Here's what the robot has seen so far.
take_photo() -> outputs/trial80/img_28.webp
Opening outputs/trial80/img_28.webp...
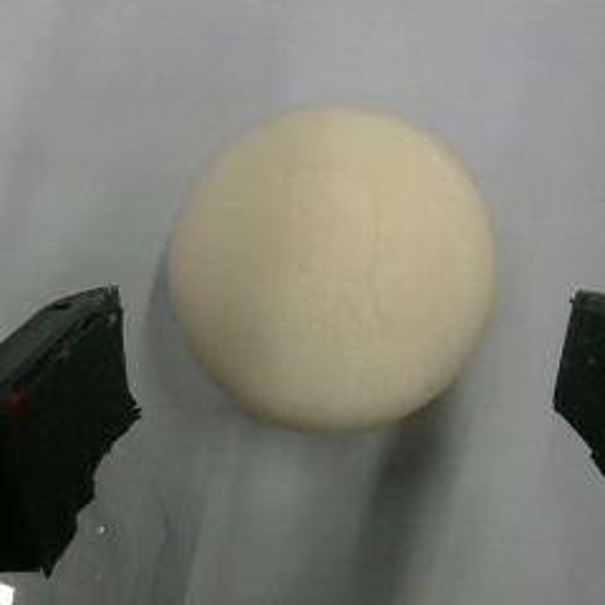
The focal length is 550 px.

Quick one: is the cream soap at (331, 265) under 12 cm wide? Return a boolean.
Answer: true
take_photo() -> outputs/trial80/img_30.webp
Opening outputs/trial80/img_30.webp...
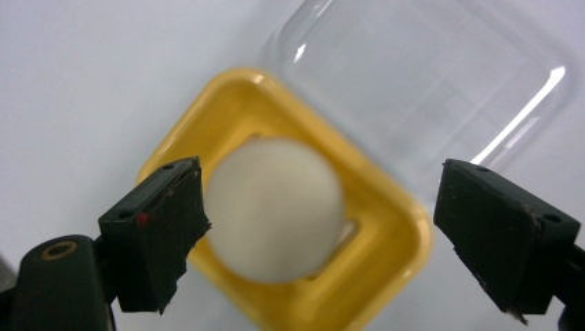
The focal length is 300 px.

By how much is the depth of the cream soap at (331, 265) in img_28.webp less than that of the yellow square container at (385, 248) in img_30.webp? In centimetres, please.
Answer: 5.5 cm
